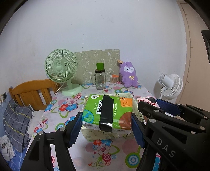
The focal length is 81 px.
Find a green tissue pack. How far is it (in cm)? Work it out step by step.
Location: (106, 113)
Endpoints: (83, 110), (131, 116)
Size in pixels = √((131 - 83)² + (116 - 110)²) = 48 px
True size ≈ 6.8 cm
Depth = focal length × true size / size in pixels = 81 × 6.8 / 48 = 11.5 cm
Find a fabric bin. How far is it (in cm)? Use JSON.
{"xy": [105, 135], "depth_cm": 22.2}
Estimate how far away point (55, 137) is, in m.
0.06
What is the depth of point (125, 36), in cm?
54.9
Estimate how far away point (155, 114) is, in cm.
7.1
